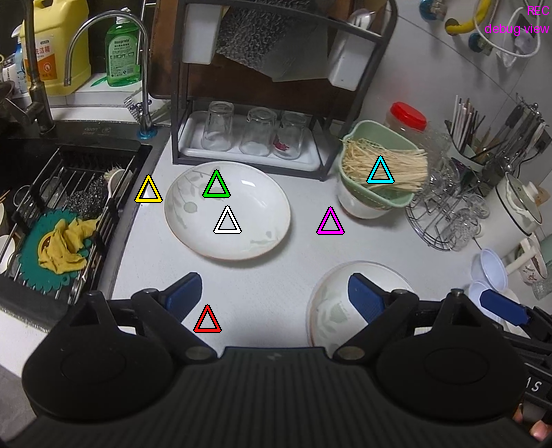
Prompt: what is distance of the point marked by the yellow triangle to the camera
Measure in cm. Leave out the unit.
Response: 39.3

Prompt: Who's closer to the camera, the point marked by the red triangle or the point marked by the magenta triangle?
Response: point marked by the red triangle

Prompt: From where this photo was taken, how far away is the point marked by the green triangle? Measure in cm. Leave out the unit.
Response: 42.1

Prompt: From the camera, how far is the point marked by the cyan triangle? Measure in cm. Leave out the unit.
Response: 38.8

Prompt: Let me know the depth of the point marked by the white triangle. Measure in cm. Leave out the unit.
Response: 38.9

